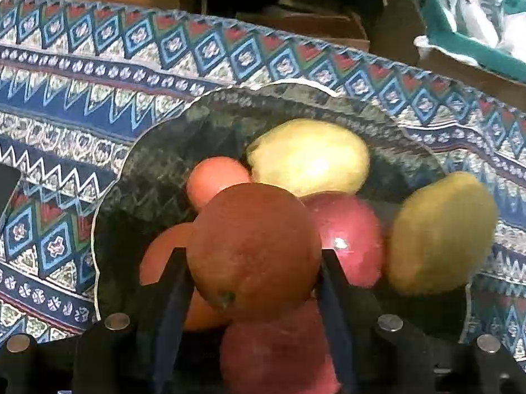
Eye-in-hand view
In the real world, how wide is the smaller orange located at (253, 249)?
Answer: I'd say 4.1cm.
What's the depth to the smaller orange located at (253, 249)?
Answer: Estimated at 9.3cm.
